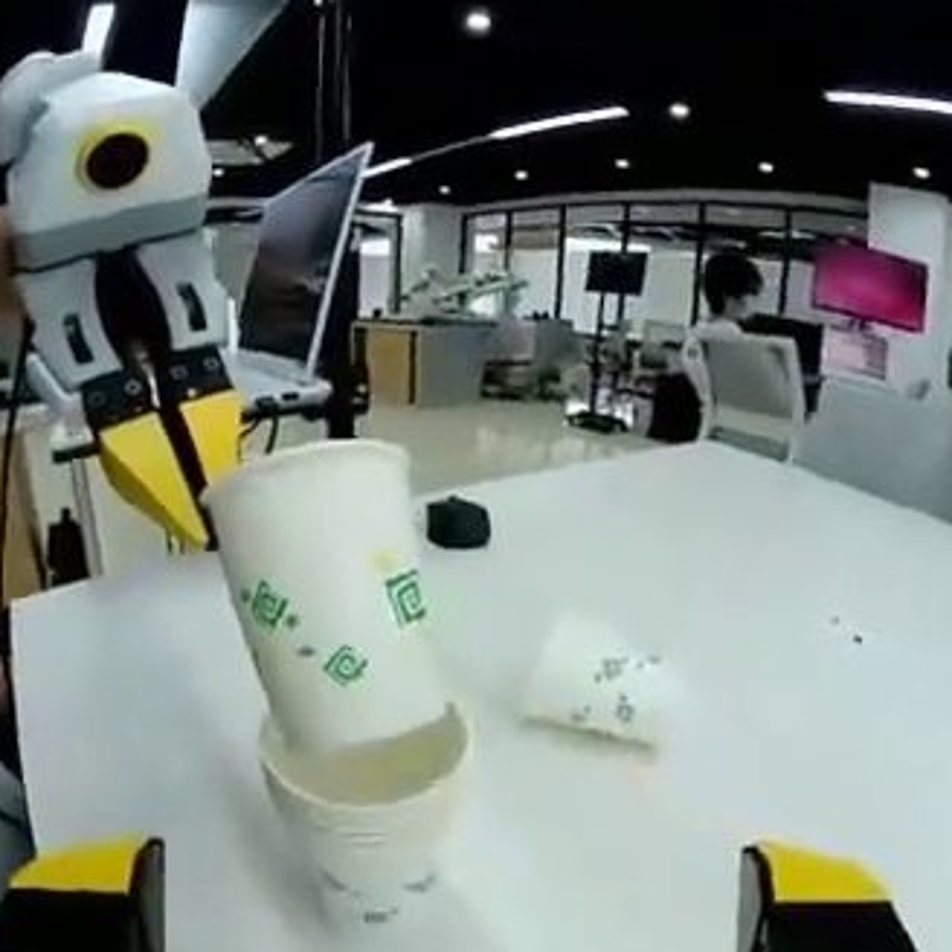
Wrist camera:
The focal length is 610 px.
The laptop @ (306, 222) needs to end up where the paper cup @ (317, 541) is; how far left/right, up/down and forward/back should it go by the camera's axes? [cm]
right: 11.8 cm, down: 36.0 cm, back: 42.1 cm

Is the paper cup narrow enough for fingers limited to a 2.7 cm opening?
nope

